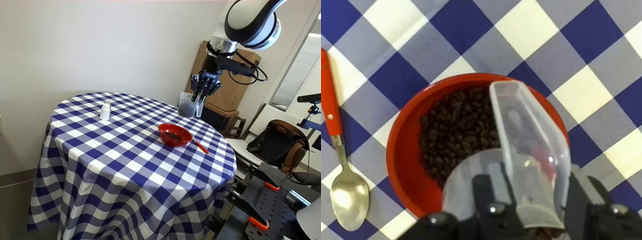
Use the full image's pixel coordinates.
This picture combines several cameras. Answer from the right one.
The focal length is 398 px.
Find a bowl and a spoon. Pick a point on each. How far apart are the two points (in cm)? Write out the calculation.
Bowl: pixel (408, 168), depth ≈ 40.0 cm
Spoon: pixel (336, 141), depth ≈ 41.2 cm
Difference in the image plane ≈ 8.2 cm
Depth difference = 41.2 - 40.0 = 1.2 cm
Distance = √(difference in the image plane² + depth difference²) = √(8.2² + 1.2²) = 8.3 cm
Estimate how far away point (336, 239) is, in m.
0.477
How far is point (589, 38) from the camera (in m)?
0.373
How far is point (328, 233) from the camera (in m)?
0.473
